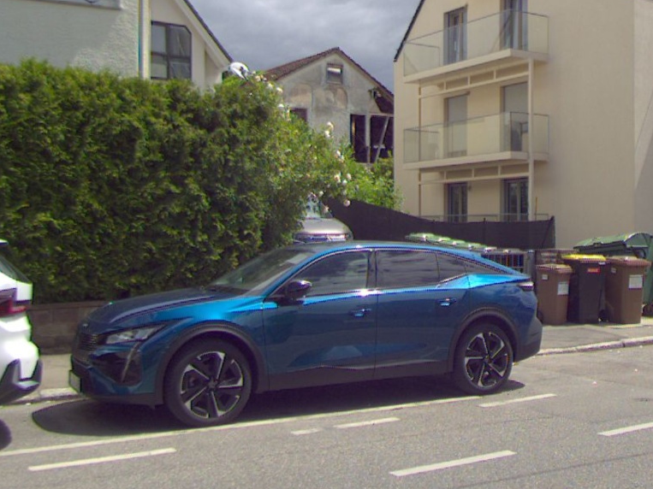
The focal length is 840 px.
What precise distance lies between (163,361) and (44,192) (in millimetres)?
4095

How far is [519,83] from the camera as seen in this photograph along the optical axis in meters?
24.8

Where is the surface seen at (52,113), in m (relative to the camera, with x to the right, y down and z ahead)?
(-3.13, -1.47, 10.20)

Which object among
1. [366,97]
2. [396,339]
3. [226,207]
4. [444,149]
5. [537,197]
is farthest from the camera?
[366,97]

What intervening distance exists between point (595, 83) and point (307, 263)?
1542 centimetres

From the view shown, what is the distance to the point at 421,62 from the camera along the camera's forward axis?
28.9m

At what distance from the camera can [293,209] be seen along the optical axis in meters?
12.4

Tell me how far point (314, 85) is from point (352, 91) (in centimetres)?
209

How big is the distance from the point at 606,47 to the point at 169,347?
18.0 metres

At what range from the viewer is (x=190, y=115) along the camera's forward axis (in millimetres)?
11140

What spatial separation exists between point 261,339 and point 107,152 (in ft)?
14.0

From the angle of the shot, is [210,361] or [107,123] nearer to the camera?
[210,361]

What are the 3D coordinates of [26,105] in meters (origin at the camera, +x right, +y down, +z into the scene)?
(-3.38, -1.54, 10.07)

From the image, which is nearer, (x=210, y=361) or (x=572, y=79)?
(x=210, y=361)

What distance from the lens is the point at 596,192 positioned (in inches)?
865

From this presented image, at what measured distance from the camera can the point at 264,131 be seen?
12.3m

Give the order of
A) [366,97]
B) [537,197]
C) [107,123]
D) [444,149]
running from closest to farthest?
[107,123], [537,197], [444,149], [366,97]

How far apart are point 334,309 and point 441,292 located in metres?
1.17

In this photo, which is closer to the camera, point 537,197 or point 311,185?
point 311,185

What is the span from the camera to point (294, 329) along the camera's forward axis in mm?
7379

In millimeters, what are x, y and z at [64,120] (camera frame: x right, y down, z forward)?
(-3018, -1404, 10239)

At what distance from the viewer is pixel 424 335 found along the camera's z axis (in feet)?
26.3

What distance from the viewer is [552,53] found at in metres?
23.3
